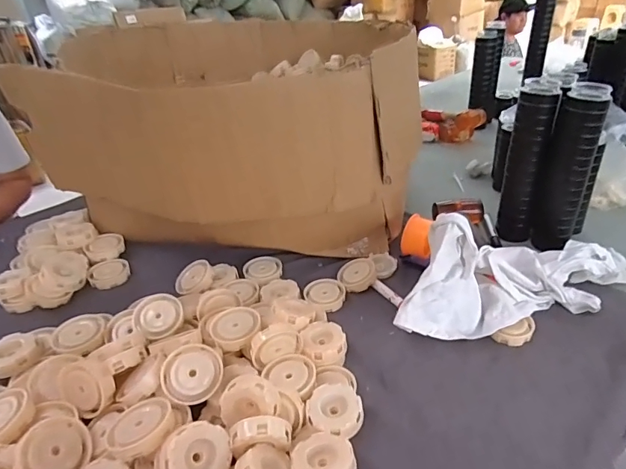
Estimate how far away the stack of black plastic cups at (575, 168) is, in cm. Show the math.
Endpoints: (589, 88), (543, 251)
True size ≈ 31.0 cm
Size in the image = √((589 - 543)² + (251 - 88)²) = 169 px
Focal length ≈ 430 px
Distance from the camera = focal length × true size / size in the image = 430 × 31.0 / 169 = 78.9 cm
